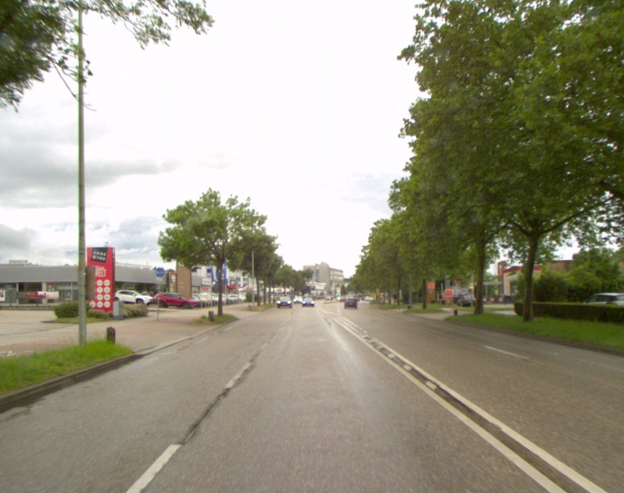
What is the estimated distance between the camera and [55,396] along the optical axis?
809 centimetres

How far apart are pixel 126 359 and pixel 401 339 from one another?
981 cm

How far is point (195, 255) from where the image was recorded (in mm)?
27868

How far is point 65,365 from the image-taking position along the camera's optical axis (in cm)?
965

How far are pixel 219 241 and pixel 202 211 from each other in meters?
4.59

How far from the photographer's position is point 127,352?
483 inches

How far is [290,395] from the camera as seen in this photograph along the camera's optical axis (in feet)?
24.5

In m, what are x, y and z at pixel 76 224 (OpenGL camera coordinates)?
(-5.91, 0.51, -11.51)

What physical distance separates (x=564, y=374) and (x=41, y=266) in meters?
49.5

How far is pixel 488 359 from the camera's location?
1191 centimetres

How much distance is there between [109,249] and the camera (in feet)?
90.6

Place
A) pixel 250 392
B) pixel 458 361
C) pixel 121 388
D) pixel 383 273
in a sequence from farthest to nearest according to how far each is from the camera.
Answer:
pixel 383 273, pixel 458 361, pixel 121 388, pixel 250 392

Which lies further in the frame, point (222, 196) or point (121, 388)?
point (222, 196)

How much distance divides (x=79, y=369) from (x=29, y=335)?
1022 centimetres

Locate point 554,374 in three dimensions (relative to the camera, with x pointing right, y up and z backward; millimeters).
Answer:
(5311, -2807, -9658)

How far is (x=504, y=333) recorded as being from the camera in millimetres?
20844

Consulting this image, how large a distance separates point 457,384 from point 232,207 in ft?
75.1

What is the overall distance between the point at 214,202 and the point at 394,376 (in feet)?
73.8

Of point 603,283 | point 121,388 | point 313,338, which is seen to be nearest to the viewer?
point 121,388

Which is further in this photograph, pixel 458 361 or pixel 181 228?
pixel 181 228

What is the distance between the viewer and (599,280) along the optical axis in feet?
132

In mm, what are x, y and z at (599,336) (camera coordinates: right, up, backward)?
(10398, -3258, -16082)

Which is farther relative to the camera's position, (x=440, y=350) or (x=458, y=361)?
(x=440, y=350)
